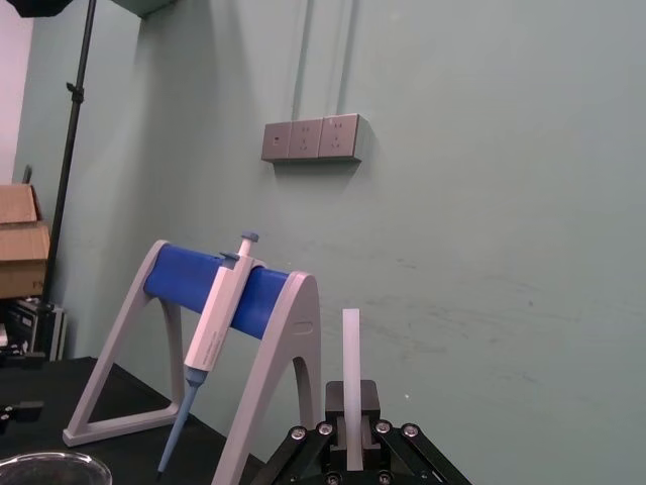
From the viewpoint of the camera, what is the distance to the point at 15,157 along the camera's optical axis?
2.256m

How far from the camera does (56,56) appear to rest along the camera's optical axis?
78.78 inches

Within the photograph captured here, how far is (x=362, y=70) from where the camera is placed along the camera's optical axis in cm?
84.2

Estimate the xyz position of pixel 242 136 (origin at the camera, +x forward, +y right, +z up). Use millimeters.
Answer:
(1057, -224, 298)

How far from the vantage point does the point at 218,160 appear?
1111 mm

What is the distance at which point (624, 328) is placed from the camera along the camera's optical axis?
53.9 centimetres

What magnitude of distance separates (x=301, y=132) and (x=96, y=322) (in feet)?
3.702

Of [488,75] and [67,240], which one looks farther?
[67,240]

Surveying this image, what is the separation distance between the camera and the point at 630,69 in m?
0.565

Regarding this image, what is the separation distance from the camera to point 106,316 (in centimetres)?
142.4

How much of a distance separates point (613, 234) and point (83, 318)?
1.696m

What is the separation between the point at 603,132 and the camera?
0.577 metres

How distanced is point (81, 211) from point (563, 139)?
1723mm

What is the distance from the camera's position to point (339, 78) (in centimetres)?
87.8

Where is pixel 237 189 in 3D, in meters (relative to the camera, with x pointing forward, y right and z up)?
(1.048, -0.235, 0.157)

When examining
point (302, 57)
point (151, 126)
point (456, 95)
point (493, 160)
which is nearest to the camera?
point (493, 160)

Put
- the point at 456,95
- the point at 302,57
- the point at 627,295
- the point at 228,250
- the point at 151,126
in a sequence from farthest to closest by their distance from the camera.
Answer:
the point at 151,126, the point at 228,250, the point at 302,57, the point at 456,95, the point at 627,295

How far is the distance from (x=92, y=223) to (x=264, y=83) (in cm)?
99.2

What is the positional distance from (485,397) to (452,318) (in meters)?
0.133

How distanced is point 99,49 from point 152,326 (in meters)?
1.256

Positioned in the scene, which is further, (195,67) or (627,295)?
(195,67)

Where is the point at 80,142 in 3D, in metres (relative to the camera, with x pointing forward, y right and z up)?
(1.706, -1.069, 0.459)
